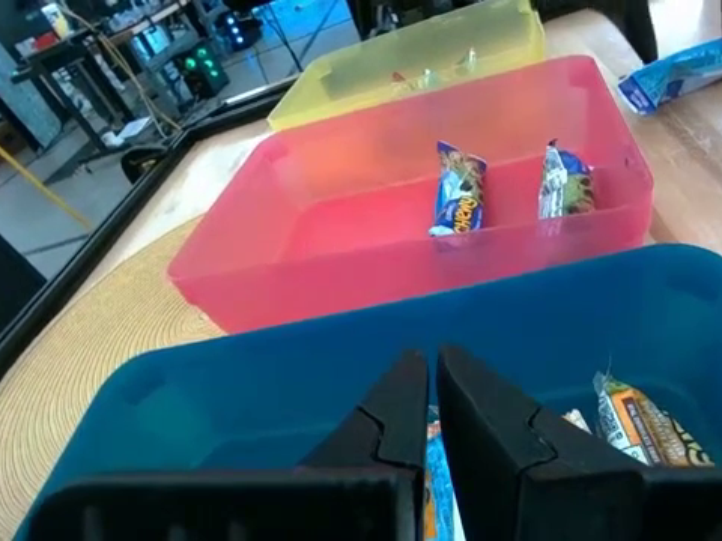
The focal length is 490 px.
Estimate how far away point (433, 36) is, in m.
0.56
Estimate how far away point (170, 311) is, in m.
0.41
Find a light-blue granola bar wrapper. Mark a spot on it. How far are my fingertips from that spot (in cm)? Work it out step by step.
Where the fingertips would meet: at (426, 361), depth ≈ 11.0 cm
Light-blue granola bar wrapper: at (697, 66), depth ≈ 36.0 cm
Forward = object depth - fingertip depth = 36.0 - 11.0 = 25.0 cm
Right of the fingertips ≈ 22.6 cm
Down from the fingertips ≈ -17.6 cm
Distance = √(forward² + right² + down²) = √(25.0² + 22.6² + (-17.6)²) = 38.0 cm
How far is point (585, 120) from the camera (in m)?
0.34
